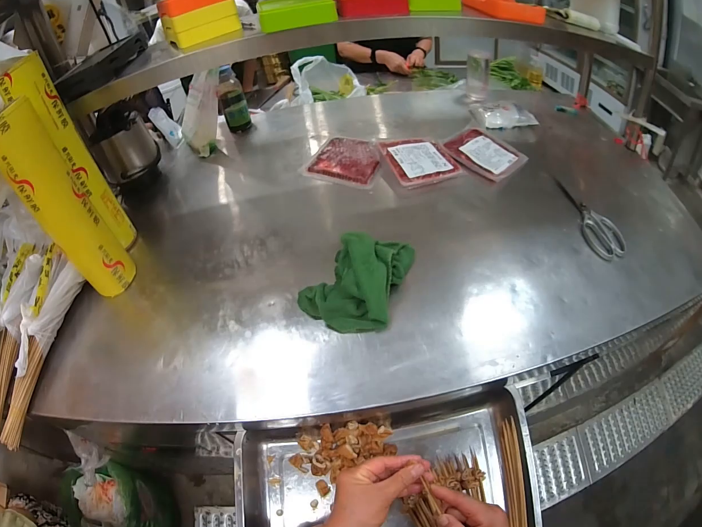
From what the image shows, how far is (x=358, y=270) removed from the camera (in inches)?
17.02

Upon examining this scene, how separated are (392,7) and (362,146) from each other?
0.294 meters

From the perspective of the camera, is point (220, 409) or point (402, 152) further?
point (402, 152)

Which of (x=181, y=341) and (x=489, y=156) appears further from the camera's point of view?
(x=489, y=156)

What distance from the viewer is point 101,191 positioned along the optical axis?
48.9 cm

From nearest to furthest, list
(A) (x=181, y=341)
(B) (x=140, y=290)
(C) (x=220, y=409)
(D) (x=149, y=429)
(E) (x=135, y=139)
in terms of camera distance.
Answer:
(C) (x=220, y=409) < (A) (x=181, y=341) < (B) (x=140, y=290) < (E) (x=135, y=139) < (D) (x=149, y=429)

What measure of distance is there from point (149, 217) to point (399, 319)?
548 millimetres

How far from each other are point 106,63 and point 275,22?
29.4cm

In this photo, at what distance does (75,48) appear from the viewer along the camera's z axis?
51.9cm

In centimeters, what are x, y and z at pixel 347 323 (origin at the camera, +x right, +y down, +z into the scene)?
(-0.3, 7.7, 44.6)

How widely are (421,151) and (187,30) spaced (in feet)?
1.636

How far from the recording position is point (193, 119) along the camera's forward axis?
2.501 ft

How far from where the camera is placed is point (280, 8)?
1.371 feet

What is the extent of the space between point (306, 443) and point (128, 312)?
0.352 m

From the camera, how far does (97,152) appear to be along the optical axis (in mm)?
602

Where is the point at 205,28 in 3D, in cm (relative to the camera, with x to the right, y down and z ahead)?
(-22.7, -40.7, 46.1)

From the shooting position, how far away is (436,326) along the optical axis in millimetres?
442

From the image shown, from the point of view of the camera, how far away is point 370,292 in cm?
43.0

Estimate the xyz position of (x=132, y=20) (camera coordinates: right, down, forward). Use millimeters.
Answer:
(-1915, -2353, 2213)

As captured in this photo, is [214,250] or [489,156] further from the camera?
[489,156]

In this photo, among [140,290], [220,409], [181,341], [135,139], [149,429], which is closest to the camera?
[220,409]

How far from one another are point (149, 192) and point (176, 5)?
448mm

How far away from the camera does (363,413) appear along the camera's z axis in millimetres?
448
